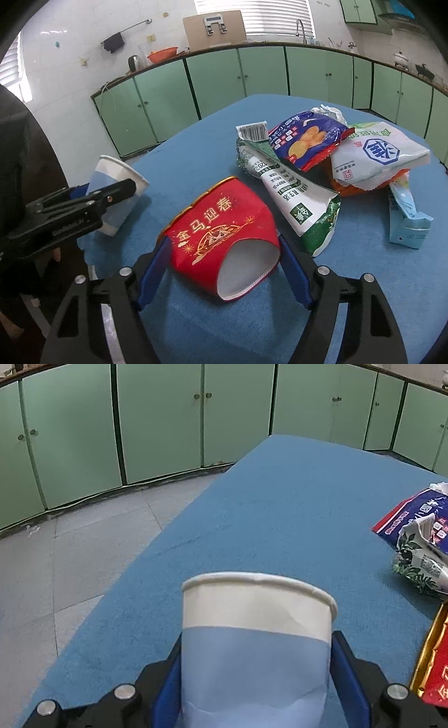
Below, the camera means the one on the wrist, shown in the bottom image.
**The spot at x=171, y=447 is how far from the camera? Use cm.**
142.3 cm

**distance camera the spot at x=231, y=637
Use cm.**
9.0 cm

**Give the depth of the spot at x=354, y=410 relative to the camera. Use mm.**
1752 mm

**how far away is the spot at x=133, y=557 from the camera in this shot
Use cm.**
106.2 cm

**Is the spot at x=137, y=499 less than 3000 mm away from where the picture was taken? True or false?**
true

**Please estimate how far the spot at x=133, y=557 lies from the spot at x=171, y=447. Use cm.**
66.4 cm

